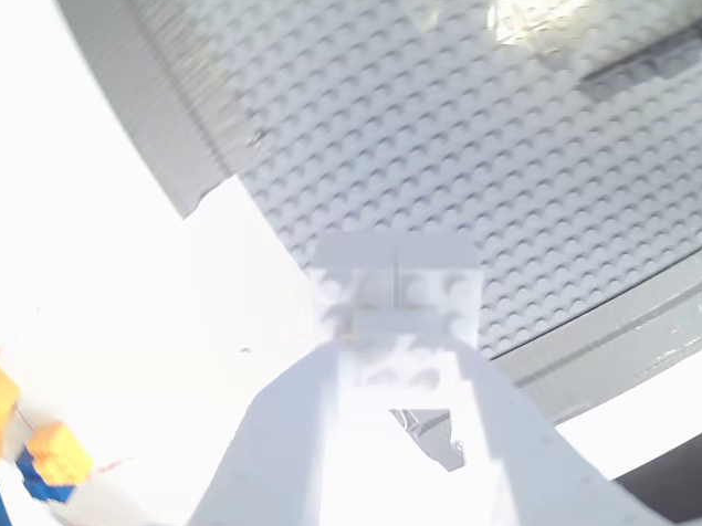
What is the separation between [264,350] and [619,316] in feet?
0.484

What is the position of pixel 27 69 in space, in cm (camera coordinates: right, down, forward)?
(-14.8, -8.4, 21.7)

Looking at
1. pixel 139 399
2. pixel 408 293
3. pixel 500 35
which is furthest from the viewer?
pixel 139 399

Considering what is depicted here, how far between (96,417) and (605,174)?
0.282 m

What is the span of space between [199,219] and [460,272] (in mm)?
146

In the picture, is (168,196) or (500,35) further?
(168,196)

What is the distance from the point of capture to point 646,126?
0.592 feet

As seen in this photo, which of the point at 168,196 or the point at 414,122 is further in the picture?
the point at 168,196

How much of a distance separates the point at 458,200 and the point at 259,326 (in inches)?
3.90

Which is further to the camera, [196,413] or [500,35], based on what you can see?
[196,413]

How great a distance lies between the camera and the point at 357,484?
0.281m

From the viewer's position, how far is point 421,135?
200 millimetres

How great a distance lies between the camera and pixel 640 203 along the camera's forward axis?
0.193m

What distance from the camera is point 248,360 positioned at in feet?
0.851

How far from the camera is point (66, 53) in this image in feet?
0.688

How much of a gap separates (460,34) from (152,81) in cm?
11.4

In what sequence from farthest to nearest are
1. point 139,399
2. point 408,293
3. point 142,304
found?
point 139,399, point 142,304, point 408,293

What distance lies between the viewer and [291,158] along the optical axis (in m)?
0.212

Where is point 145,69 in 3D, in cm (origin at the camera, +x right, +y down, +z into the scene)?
(-7.9, -7.2, 20.6)

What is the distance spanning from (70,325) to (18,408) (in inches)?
4.11

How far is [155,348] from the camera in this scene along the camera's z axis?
268 millimetres

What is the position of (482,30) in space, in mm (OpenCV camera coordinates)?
(42, -74, 178)

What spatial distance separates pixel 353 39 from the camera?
188 millimetres
